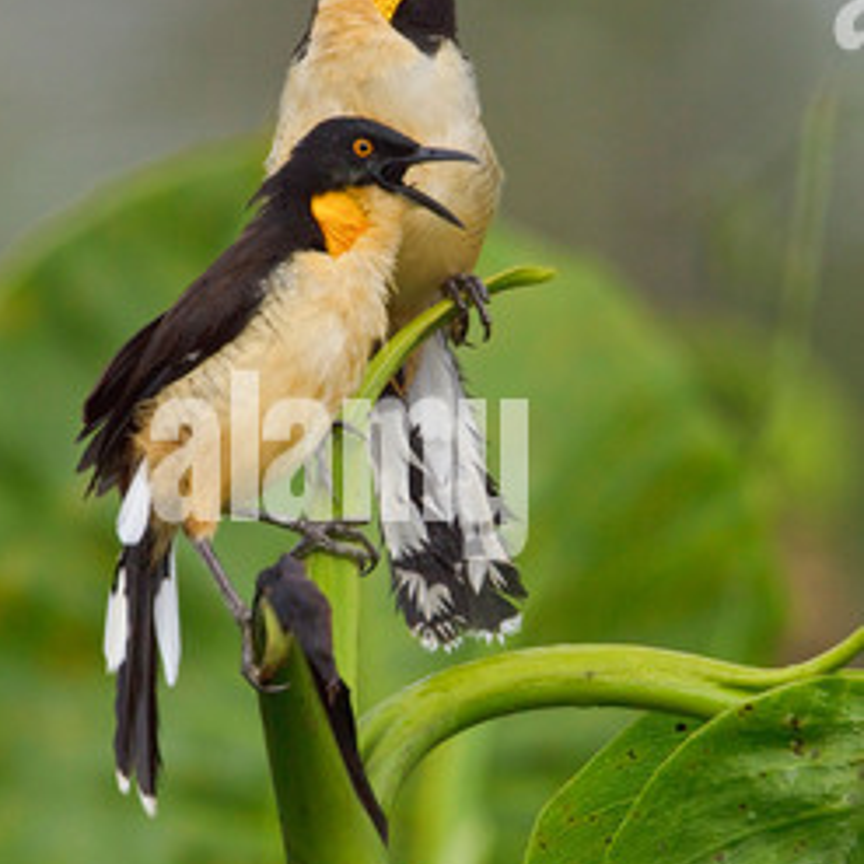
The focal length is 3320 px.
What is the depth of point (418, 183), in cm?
90.4
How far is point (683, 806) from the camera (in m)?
0.832
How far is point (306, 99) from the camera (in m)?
0.919
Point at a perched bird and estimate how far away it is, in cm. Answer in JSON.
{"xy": [435, 99], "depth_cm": 92.3}
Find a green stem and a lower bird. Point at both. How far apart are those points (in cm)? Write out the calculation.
Green stem: pixel (316, 795), depth ≈ 81.5 cm
Lower bird: pixel (243, 390), depth ≈ 86.4 cm
Difference across the image ≈ 10.3 cm
Depth difference = 86.4 − 81.5 = 4.9 cm
Straight-line distance = √(difference across the image² + depth difference²) = √(10.3² + 4.9²) = 11.4 cm
